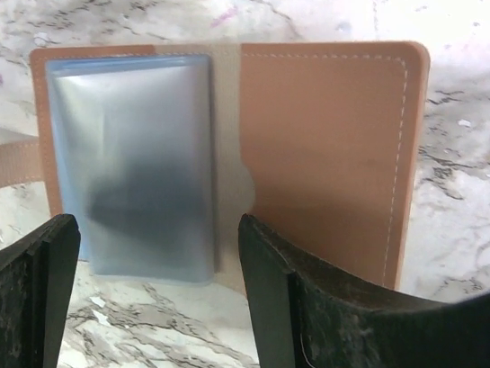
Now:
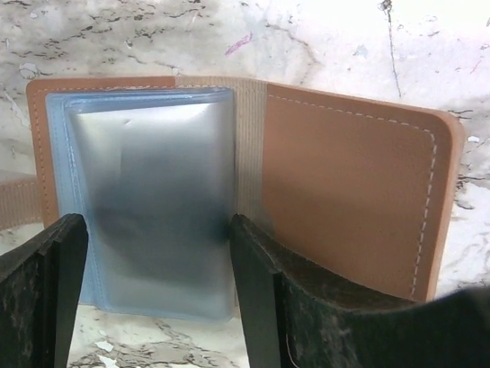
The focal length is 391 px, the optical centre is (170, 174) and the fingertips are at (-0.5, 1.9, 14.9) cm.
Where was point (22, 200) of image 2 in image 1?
[28, 159]
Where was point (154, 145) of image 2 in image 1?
[133, 108]
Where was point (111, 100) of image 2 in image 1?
[94, 65]
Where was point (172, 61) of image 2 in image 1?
[162, 33]
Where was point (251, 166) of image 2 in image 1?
[228, 127]
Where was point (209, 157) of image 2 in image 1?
[185, 122]
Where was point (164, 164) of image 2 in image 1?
[144, 127]
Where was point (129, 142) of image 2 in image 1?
[110, 105]
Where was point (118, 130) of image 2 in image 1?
[100, 93]
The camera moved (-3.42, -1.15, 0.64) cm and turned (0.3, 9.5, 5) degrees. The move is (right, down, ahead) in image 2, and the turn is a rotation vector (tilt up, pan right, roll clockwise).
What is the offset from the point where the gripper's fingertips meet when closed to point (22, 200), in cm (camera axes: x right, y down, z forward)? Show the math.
In image 1: (28, 159)
Lens distortion: small
Without the rotation = (28, 159) rotated by (-0.3, -9.5, -5) degrees = (-52, 176)
Shift in x = -52 - 22 = -74 px
Pixels from centre = -52 - 170 = -222 px
Depth = (focal length × move right - pixels from centre × move ahead) / shift = (391 × (-3.42) - (-222) × 0.64) / (-74) = (-1337.22 - (-142.08)) / (-74) = -1195.14 / (-74) = 16.2 cm
Right of the camera = (x - centre x) × depth / focal length = (22 - 170) × 16.2 / 391 = -6.1 cm
Down from the camera = (y - centre y) × depth / focal length = (200 - 174) × 16.2 / 391 = 1.1 cm
Offset = (right, down, depth) - fingertips = (-6.1, 1.1, 16.2) - (-0.5, 1.9, 14.9) = (-5.6, -0.8, 1.3) cm
Would the fingertips close on that exact spot? no
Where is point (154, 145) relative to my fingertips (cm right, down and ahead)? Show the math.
In image 1: (133, 108)
Lens distortion: small
Without the rotation = (133, 108) rotated by (-0.3, -9.5, -5) degrees = (60, 115)
Shift in x = 60 - 154 = -94 px
Pixels from centre = 60 - 170 = -110 px
Depth = (focal length × move right - pixels from centre × move ahead) / shift = (391 × (-3.42) - (-110) × 0.64) / (-94) = (-1337.22 - (-70.4)) / (-94) = -1266.82 / (-94) = 13.5 cm
Right of the camera = (x - centre x) × depth / focal length = (154 - 170) × 13.5 / 391 = -0.6 cm
Down from the camera = (y - centre y) × depth / focal length = (145 - 174) × 13.5 / 391 = -1.0 cm
Offset = (right, down, depth) - fingertips = (-0.6, -1.0, 13.5) - (-0.5, 1.9, 14.9) = (-0.1, -2.9, -1.4) cm
Would the fingertips close on that exact spot? no
